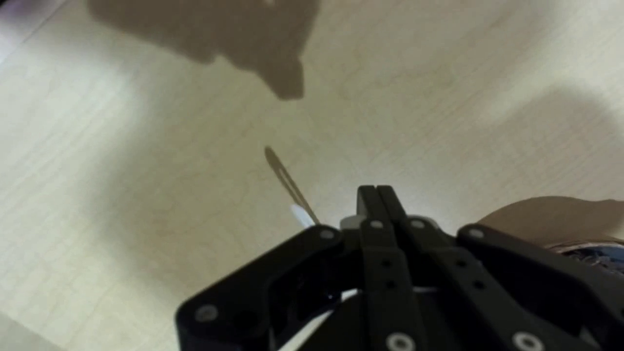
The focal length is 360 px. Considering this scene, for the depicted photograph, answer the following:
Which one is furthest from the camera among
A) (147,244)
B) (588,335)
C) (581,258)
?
(581,258)

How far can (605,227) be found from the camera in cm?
29.0

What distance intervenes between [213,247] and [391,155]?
0.461 feet

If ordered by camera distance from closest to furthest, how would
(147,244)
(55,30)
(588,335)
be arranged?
(588,335)
(55,30)
(147,244)

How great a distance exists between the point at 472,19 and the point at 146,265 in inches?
10.78

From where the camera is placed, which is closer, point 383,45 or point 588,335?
point 588,335

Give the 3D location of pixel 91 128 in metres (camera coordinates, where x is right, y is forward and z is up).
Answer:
(-0.136, 0.220, 0.029)

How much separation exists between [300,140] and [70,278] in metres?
0.183

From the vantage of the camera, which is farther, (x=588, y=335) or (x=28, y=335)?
(x=28, y=335)

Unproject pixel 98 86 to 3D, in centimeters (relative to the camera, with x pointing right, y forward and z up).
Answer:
(-12.9, 21.3, 5.4)

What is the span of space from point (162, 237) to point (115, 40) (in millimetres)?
127

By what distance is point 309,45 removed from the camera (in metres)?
0.222

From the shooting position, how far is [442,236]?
12.3cm

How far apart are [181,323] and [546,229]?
11.61 inches

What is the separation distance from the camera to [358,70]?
0.230 m

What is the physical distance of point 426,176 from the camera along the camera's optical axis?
0.257m

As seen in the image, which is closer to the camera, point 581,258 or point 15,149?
point 15,149

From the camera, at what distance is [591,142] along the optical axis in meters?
0.266

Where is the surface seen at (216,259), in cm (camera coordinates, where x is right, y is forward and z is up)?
(-7.0, 25.5, -5.9)

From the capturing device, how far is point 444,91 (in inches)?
9.48

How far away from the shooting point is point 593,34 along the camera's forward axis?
0.794 feet

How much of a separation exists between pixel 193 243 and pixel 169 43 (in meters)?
0.131

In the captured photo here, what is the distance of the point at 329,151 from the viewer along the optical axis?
243 mm
